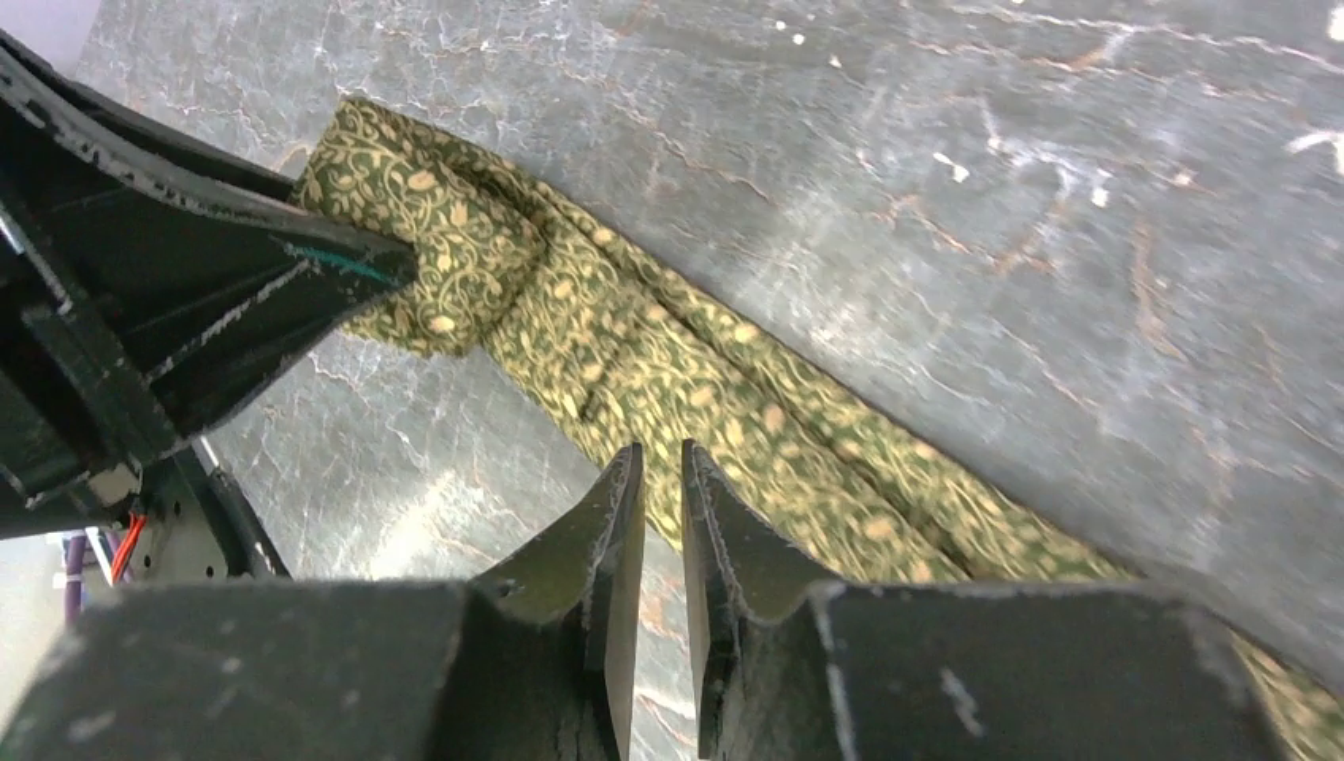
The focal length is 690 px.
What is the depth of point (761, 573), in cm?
8.0
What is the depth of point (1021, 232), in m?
0.16
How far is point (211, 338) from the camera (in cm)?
16.1
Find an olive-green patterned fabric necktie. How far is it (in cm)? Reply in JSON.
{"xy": [628, 352], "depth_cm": 20.6}
